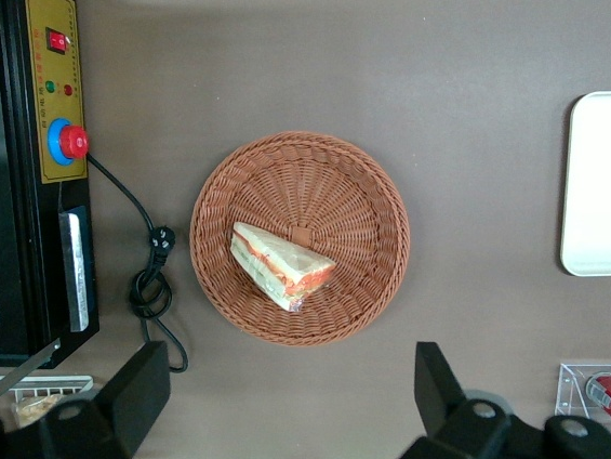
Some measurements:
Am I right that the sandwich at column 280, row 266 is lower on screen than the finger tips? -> No
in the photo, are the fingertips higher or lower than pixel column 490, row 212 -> Lower
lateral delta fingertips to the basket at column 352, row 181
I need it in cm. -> Right 4.9cm
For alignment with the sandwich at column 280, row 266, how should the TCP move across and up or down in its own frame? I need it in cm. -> Left 4.2cm and down 6.8cm
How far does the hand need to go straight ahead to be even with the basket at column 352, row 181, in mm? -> 431mm
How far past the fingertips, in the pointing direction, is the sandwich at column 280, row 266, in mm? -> 337mm
